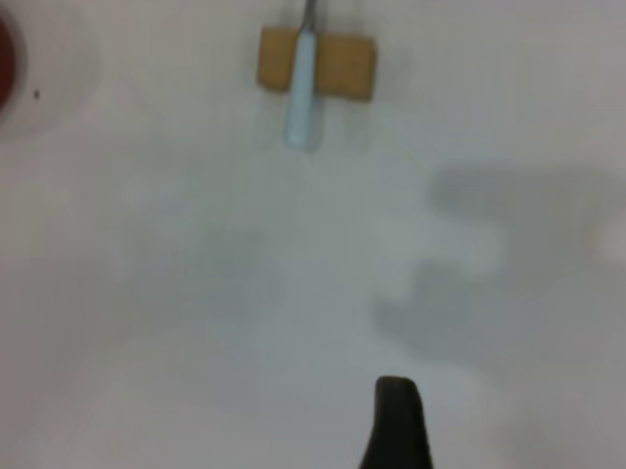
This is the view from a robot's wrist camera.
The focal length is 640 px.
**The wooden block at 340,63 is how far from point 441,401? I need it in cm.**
Roughly 19.7 cm in a straight line.

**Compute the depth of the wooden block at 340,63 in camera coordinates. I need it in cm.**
The depth is 34.8 cm.

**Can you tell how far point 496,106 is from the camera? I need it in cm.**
About 35.9 cm from the camera.

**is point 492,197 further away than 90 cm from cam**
no

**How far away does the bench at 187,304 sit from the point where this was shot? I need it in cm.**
About 38.3 cm from the camera.

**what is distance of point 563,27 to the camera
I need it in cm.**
The depth is 35.5 cm.

